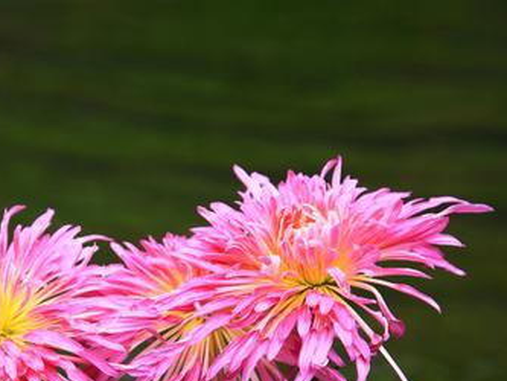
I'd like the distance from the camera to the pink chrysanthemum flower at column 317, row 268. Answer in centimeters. 69.5 centimeters
